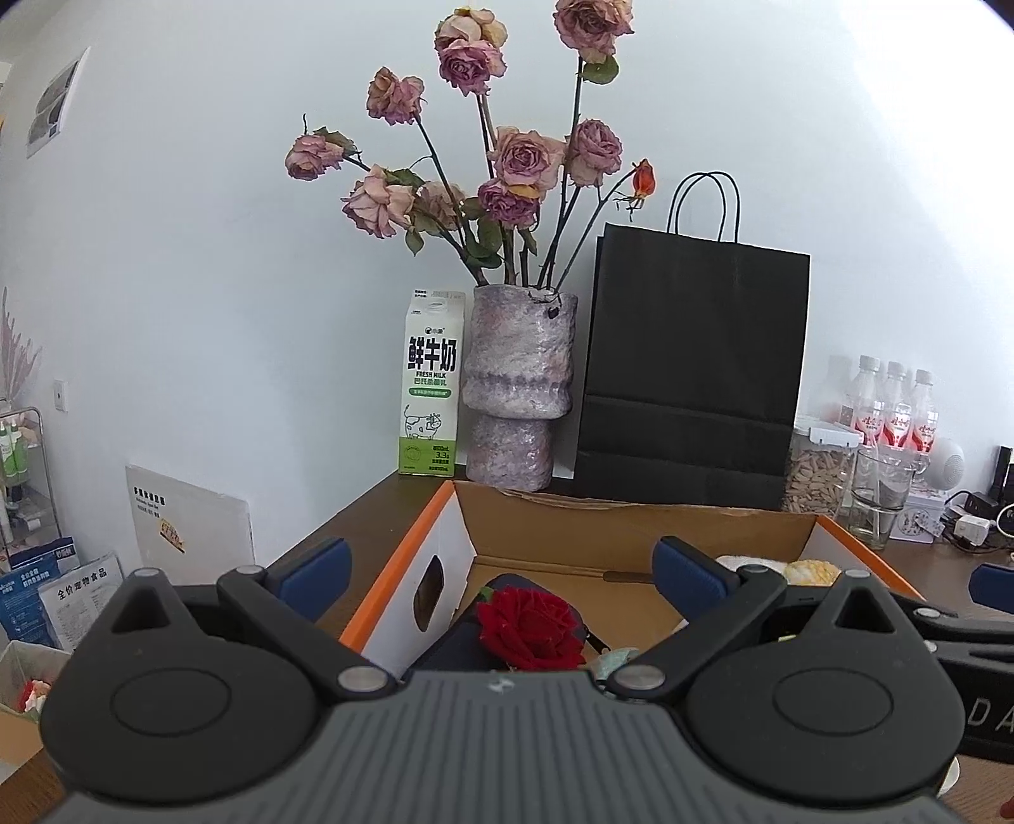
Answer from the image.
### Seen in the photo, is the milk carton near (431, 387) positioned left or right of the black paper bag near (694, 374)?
left

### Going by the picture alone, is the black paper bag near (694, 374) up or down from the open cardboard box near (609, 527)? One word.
up

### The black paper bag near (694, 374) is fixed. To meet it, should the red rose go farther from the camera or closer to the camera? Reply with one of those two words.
farther

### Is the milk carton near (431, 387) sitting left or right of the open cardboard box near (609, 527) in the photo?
left

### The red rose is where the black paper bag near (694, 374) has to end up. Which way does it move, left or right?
left

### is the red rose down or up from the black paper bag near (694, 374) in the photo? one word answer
down

